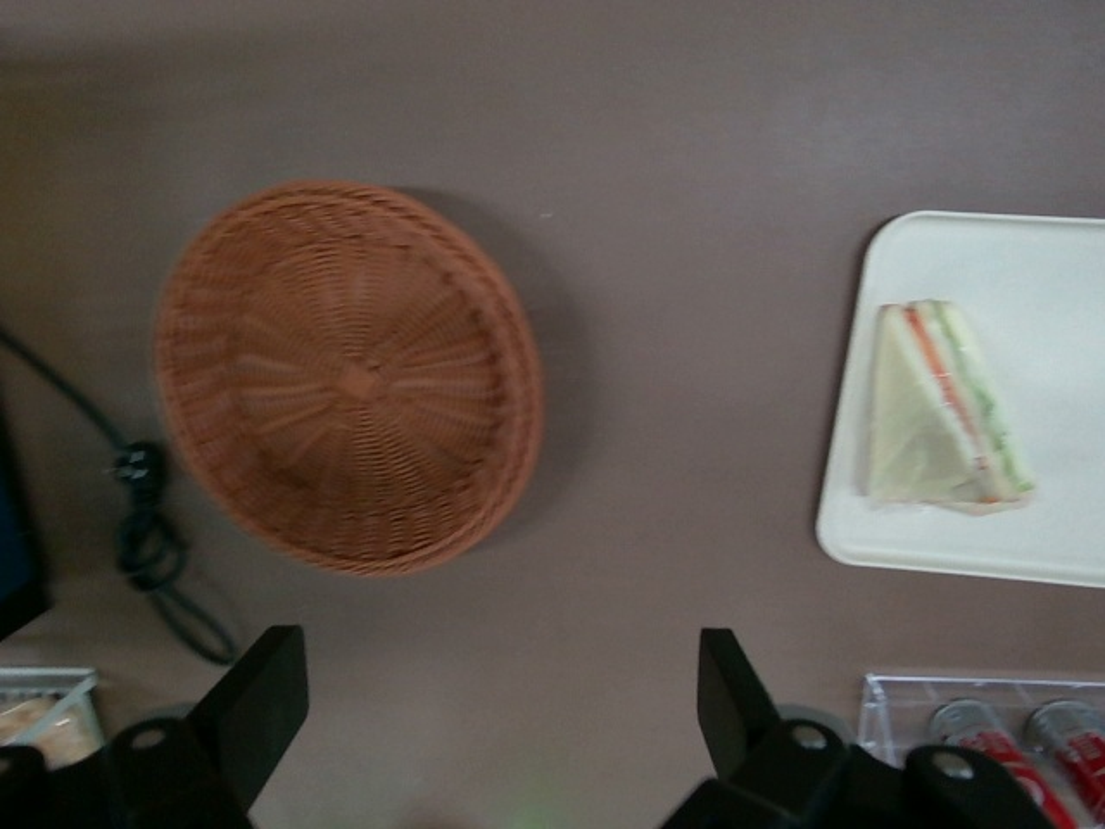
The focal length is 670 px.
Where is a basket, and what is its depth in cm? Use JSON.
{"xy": [351, 370], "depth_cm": 51.5}
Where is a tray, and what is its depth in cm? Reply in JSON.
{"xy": [1022, 275], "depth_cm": 45.4}
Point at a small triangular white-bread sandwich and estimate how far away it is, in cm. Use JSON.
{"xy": [941, 448], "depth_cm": 42.2}
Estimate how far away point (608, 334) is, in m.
0.499
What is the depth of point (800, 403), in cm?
50.0
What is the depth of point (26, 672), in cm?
66.2
